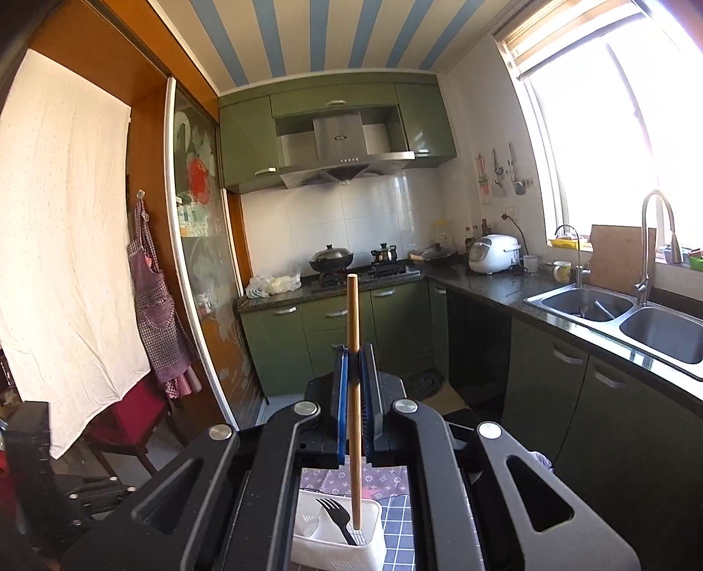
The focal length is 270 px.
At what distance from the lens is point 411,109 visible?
170.1 cm

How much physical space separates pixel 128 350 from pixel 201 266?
0.607m

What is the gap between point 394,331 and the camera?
183.9 centimetres

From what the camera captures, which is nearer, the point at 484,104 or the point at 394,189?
the point at 484,104

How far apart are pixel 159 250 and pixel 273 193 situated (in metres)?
1.238

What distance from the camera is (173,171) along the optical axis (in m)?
0.976

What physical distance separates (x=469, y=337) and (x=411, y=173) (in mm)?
1558

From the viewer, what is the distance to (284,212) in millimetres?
2136

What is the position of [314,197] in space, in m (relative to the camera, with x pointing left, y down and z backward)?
(0.285, -0.762, -2.143)

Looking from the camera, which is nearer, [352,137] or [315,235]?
[352,137]

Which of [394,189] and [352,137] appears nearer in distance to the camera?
[352,137]

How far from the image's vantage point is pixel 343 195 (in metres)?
2.166

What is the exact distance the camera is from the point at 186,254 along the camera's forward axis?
1156 millimetres

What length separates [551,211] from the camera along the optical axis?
3.838 ft

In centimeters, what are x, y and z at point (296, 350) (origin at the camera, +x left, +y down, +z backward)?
(35.9, 41.2, -179.9)

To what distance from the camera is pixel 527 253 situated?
1400mm

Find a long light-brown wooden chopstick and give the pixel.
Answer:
(354,395)

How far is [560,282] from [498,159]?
0.940 metres
